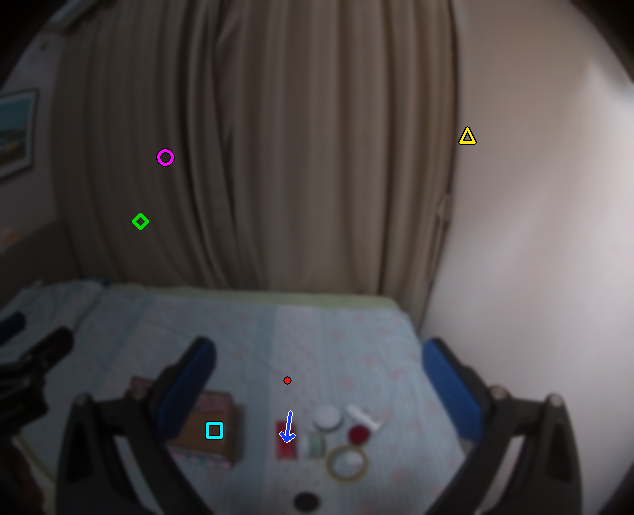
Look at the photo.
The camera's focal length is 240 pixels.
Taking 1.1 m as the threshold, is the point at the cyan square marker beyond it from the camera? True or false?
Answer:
false
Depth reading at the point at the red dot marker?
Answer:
0.645 m
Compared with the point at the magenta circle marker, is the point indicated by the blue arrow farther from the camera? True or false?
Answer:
false
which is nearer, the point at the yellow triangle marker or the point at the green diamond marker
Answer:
the point at the yellow triangle marker
